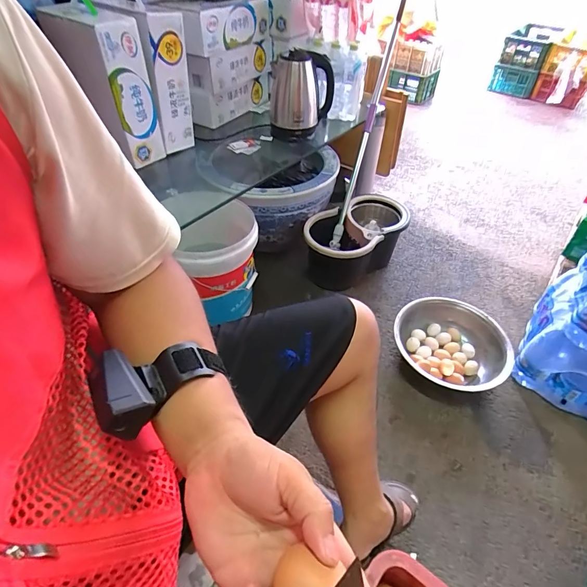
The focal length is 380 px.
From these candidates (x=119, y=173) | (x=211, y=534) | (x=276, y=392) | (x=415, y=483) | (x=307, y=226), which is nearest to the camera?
(x=211, y=534)

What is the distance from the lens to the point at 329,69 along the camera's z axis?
1099mm

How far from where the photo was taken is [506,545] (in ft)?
2.651

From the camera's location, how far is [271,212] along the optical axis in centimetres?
121.7

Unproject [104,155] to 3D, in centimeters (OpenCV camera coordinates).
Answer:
(-13.5, -9.8, 26.8)

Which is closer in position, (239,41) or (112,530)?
(112,530)

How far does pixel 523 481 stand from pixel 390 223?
85.6 cm

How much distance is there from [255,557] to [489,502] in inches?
34.21

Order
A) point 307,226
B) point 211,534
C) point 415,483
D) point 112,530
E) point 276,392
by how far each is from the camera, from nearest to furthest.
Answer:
point 211,534
point 112,530
point 276,392
point 415,483
point 307,226

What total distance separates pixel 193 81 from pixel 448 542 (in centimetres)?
136.8

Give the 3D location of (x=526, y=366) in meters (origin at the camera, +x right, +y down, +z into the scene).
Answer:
(0.641, 0.200, 1.039)

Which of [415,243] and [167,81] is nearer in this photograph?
[167,81]

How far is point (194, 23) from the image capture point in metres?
1.007

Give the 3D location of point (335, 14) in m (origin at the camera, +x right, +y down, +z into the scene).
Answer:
(0.124, -0.825, 1.116)

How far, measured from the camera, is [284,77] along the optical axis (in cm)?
106.3

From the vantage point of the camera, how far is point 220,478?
0.234 m

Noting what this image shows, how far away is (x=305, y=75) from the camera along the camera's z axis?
105.7cm

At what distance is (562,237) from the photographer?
1510 mm

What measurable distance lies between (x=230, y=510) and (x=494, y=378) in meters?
0.942

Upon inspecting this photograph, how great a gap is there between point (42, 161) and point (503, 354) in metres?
1.160

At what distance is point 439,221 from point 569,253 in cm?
51.9

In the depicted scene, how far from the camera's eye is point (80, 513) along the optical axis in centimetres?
24.1

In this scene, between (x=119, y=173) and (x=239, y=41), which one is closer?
(x=119, y=173)
